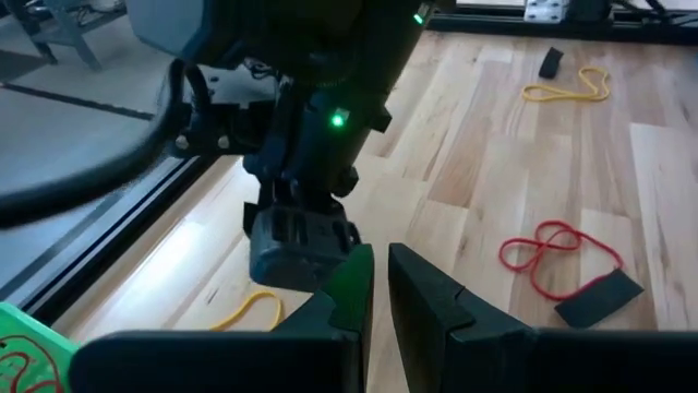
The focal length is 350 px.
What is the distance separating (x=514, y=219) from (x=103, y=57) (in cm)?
373.1

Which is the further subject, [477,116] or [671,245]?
[477,116]

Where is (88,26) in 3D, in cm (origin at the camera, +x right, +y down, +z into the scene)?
(-215.5, -141.8, 287.1)

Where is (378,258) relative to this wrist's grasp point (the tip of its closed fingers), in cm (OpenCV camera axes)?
(1.2, 2.8, 17.5)

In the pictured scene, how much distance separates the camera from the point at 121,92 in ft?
8.25

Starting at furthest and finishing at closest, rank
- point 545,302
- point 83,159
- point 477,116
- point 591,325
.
1. point 83,159
2. point 477,116
3. point 545,302
4. point 591,325

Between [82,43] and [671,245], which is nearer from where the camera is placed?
[671,245]

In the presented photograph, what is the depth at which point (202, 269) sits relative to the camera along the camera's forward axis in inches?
11.64

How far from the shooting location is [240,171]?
37.9 centimetres

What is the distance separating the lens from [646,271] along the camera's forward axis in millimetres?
252

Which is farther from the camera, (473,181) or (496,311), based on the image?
(473,181)

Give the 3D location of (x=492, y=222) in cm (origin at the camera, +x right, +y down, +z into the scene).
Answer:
(11.9, 1.9, 29.8)

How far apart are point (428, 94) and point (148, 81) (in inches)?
108.79

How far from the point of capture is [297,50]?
13.3 cm

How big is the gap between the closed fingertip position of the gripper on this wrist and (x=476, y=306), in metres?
0.04

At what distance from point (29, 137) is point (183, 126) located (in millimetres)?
2835

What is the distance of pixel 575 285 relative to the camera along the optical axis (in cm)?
25.1

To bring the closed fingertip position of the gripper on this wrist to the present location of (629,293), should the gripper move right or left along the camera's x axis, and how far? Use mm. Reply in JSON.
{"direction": "right", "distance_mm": 174}

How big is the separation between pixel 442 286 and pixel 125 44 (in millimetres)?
3943

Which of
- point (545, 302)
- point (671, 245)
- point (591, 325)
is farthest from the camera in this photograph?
point (671, 245)

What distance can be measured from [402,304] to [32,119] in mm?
3185

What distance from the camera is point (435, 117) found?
0.41 m

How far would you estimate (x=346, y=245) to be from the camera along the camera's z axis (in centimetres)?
16.4

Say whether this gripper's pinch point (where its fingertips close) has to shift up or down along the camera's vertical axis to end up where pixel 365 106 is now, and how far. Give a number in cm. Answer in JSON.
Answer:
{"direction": "up", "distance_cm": 6.6}

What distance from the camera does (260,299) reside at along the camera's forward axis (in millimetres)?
270

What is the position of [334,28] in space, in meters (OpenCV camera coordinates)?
(-0.006, -0.065, 0.134)

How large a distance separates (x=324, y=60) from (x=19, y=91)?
3702 mm
